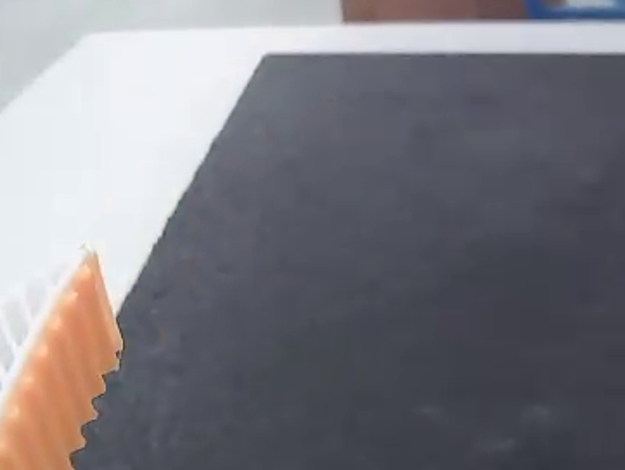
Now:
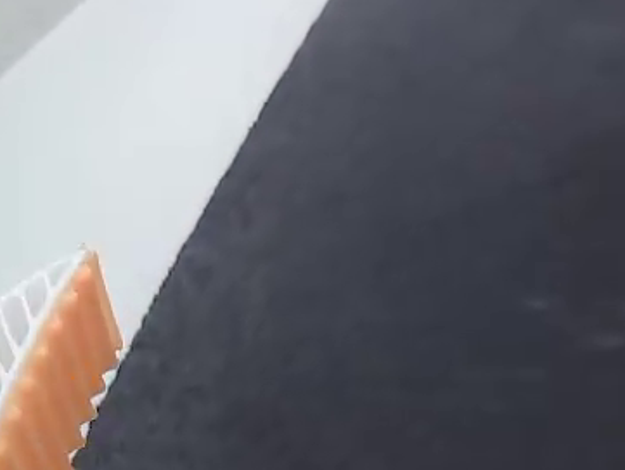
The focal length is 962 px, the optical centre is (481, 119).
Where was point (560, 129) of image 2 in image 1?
[461, 238]
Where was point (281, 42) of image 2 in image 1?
[189, 156]
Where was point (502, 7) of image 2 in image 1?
[405, 116]
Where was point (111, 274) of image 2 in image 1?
hidden
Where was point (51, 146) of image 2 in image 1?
out of view
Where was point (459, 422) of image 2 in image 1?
out of view
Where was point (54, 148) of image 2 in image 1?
out of view
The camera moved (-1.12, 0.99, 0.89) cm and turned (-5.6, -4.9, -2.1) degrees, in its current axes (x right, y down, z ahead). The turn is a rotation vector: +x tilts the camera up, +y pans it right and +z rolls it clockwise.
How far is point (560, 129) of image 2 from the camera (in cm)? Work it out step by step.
Match in image 1: (461, 238)
Lens distortion: small
Without the rotation = (461, 238) rotated by (5.6, 4.9, 2.1) degrees = (541, 144)
Parallax in x = 541 − 560 = -19 px
Pixels from centre = 541 − 481 = 60 px
Depth = (focal length × move right − pixels from centre × move ahead) ÷ parallax = (962 × (-1.12) − 60 × 0.89) ÷ (-19) = (-1077.44 − 53.4) ÷ (-19) = -1130.84 ÷ (-19) = 59.5 cm
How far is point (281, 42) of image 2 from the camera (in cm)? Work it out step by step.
Match in image 1: (189, 156)
Lens distortion: too large to triangulate
Depth ≈ 74.1 cm
